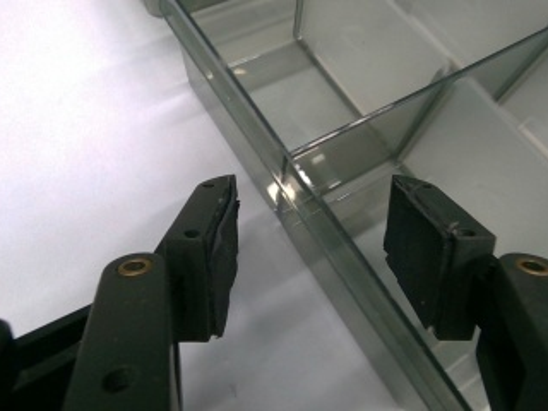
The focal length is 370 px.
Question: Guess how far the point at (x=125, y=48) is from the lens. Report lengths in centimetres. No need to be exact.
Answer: 14 centimetres

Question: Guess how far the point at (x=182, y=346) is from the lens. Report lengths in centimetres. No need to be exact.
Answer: 10 centimetres

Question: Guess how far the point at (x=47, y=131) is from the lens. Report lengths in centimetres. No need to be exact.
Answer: 13 centimetres

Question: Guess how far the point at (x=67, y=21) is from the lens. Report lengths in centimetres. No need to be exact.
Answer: 15 centimetres

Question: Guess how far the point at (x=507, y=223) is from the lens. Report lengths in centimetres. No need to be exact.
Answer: 10 centimetres

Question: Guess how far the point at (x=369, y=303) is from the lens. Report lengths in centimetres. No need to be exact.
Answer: 7 centimetres

